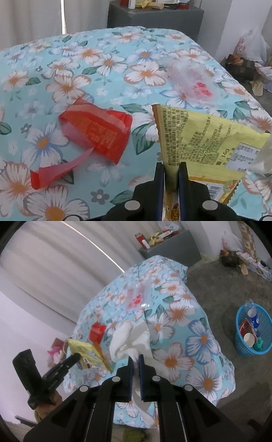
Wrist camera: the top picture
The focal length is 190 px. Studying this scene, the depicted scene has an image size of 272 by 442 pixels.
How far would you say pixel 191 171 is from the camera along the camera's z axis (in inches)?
4.90

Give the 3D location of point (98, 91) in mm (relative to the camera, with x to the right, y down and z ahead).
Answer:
(-58, -29, 296)

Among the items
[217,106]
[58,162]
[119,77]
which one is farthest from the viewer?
[119,77]

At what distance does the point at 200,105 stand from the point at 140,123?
9.9 cm

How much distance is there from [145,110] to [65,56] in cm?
22.2

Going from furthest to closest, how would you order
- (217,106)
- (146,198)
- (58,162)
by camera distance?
(217,106), (58,162), (146,198)

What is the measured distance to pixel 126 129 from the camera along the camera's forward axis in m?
0.228

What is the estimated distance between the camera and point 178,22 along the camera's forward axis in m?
1.100

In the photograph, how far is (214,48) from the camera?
4.347 feet

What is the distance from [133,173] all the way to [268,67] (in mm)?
1499

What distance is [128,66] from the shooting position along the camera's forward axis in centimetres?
35.2

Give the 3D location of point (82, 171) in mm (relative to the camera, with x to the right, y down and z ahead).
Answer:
(-60, 65, 198)

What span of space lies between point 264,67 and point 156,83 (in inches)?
52.23

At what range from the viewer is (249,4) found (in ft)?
3.635

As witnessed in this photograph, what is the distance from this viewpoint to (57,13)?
926 mm

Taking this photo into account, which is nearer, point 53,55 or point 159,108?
point 159,108

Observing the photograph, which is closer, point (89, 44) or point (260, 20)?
point (89, 44)

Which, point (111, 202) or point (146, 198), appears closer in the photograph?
point (146, 198)

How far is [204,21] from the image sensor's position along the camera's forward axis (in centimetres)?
131.8

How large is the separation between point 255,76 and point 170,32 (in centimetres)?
98.8

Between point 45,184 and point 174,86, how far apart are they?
0.239 meters

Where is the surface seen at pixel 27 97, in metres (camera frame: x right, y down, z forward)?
(-0.181, -0.023, 0.283)

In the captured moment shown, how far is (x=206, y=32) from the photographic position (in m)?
1.339
